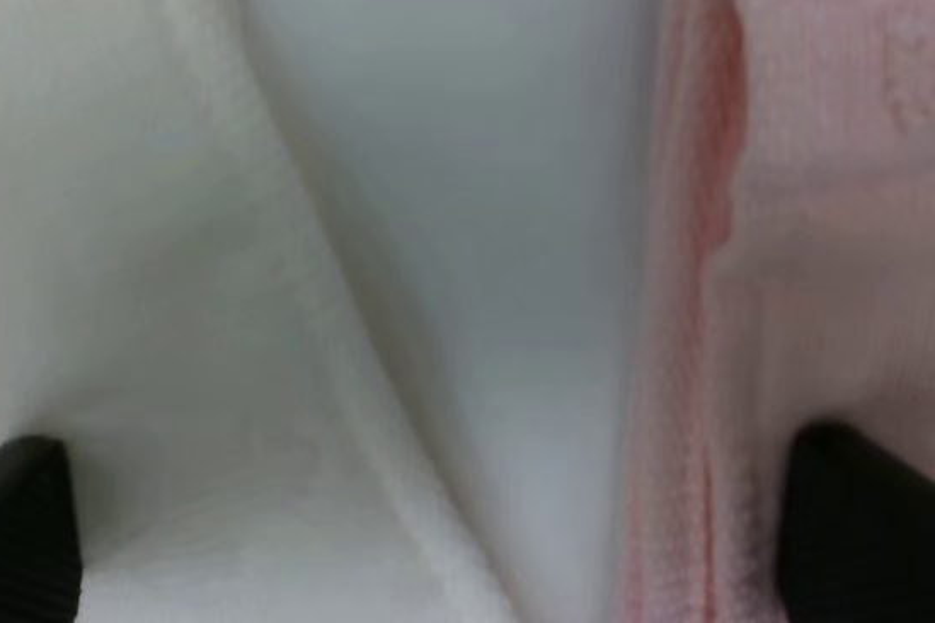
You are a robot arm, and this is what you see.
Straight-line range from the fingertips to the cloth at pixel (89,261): 5 cm.
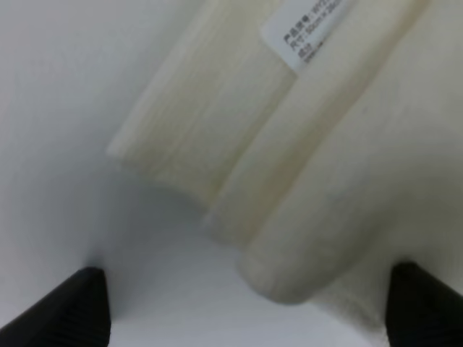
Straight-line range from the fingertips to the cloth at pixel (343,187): 4 cm.
